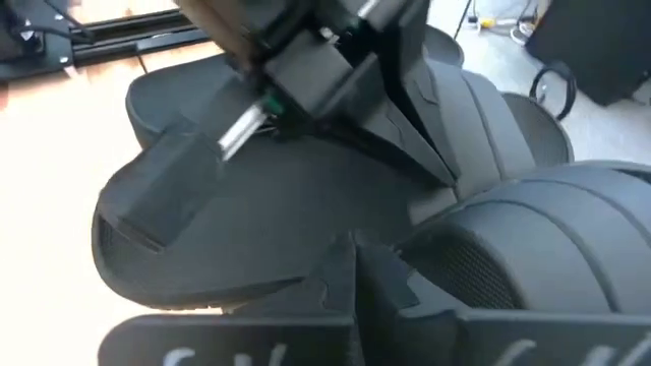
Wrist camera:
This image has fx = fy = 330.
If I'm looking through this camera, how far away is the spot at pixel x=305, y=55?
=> 121 millimeters.
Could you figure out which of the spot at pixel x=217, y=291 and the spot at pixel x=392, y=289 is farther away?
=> The spot at pixel x=217, y=291.
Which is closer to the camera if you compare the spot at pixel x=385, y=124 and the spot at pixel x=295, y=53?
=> The spot at pixel x=295, y=53.
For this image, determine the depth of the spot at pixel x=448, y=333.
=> 44 millimeters.
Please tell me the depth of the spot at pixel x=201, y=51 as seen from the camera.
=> 443 millimeters.
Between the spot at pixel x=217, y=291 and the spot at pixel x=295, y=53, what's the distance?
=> 109 millimeters.
